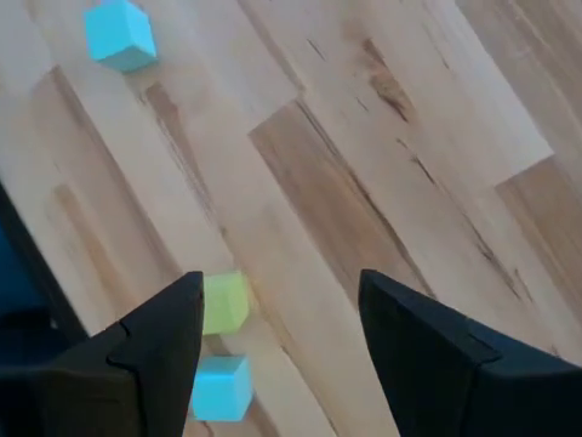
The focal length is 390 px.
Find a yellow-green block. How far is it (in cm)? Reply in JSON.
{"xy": [226, 287], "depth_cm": 23.1}
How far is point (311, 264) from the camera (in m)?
0.243
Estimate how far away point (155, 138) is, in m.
0.262
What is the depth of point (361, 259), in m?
0.235
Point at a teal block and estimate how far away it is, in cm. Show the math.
Position in the image: (118, 30)
Edges: (87, 44), (151, 28)
Apparent span = sqrt((151 - 87)^2 + (44 - 28)^2) = 66 px
True span ≈ 4.0 cm
Distance from the camera = focal length * true span / apparent span = 390 * 4.0 / 66 = 23.6 cm
